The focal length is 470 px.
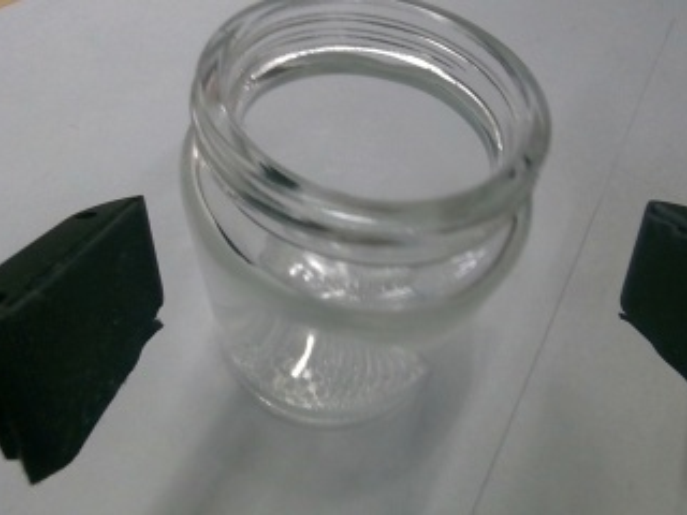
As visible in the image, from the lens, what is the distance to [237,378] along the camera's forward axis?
15.2 cm

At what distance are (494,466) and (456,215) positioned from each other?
0.095 metres

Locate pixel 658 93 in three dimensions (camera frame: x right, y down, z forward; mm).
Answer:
(192, -100, 274)

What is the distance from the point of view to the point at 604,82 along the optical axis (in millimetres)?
273

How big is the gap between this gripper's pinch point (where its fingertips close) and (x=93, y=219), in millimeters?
58

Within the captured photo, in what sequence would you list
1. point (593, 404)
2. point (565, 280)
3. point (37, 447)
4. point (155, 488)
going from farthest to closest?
point (565, 280) → point (593, 404) → point (155, 488) → point (37, 447)

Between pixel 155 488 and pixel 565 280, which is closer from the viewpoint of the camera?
pixel 155 488

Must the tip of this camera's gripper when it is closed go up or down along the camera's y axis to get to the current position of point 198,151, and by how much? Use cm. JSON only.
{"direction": "up", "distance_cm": 3.9}

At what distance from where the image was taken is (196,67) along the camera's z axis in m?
0.220

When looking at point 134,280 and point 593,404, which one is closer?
point 134,280

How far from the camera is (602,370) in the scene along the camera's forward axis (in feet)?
0.549

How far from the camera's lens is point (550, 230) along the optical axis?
0.663 feet

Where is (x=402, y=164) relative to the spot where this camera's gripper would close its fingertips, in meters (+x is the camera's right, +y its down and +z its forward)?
(0.018, -0.038, 0.107)

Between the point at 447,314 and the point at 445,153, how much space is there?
87 millimetres

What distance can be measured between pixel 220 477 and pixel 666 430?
0.494 ft

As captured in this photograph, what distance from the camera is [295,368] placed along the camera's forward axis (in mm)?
156

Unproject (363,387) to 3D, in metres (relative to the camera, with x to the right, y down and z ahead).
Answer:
(0.007, 0.043, 0.155)

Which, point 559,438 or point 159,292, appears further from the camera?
point 559,438

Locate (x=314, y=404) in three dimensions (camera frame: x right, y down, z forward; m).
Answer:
(-0.009, 0.047, 0.150)

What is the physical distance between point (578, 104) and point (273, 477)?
247mm

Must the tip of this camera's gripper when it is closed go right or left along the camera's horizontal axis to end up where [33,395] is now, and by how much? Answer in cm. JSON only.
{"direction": "left", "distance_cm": 4.8}

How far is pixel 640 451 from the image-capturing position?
152mm

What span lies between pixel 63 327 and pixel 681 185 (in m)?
0.272

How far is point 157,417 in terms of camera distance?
14.3cm

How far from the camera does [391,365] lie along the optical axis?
16.0 centimetres

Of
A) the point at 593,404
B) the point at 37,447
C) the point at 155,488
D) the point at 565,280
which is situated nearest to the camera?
the point at 37,447

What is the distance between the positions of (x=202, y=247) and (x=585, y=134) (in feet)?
0.667
